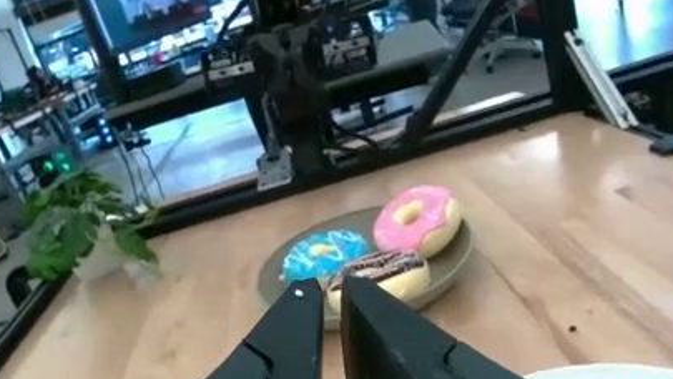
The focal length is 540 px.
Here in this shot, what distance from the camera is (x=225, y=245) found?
662mm

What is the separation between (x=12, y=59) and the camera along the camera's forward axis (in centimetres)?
439.9

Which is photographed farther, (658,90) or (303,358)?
(658,90)

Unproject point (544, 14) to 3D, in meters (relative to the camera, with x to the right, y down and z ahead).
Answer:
(0.266, -0.227, 0.733)

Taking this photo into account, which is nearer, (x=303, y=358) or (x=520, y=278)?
(x=303, y=358)

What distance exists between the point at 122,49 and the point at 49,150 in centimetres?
325.1

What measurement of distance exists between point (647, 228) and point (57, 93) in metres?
4.578

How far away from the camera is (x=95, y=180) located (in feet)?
2.242

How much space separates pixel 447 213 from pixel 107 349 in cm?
34.9

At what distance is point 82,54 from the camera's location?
436.1 centimetres

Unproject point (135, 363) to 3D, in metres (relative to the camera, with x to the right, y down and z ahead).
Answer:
(-0.183, 0.158, 0.468)

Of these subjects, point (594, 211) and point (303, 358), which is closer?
point (303, 358)

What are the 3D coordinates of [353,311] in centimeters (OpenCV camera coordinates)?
(0.3, 2.1, 9.1)

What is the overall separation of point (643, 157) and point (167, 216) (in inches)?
23.51

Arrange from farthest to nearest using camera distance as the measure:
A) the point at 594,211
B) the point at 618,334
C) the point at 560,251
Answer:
the point at 594,211
the point at 560,251
the point at 618,334

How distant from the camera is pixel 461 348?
7.5cm

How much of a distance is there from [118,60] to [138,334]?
0.879m

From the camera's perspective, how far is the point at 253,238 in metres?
0.661

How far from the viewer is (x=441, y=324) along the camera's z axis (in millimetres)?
409

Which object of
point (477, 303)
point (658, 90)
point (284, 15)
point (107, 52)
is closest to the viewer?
point (477, 303)

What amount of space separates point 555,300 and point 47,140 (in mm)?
4361

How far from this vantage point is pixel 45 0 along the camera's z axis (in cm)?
454.8

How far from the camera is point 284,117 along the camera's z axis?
2.396 ft
